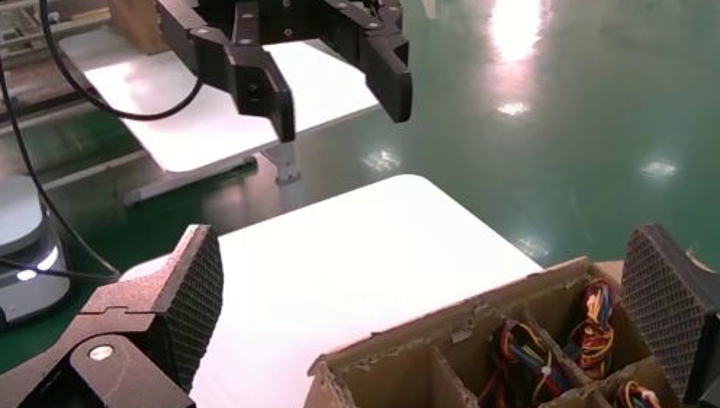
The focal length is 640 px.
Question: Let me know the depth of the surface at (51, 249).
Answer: 186.0 cm

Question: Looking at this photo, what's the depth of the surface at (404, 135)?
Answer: 274.3 cm

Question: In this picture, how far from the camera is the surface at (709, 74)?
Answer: 302.8 cm

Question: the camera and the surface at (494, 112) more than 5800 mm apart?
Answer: No

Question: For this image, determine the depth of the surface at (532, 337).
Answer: 46.9 cm

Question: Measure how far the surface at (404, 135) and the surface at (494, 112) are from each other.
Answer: 45.6 cm

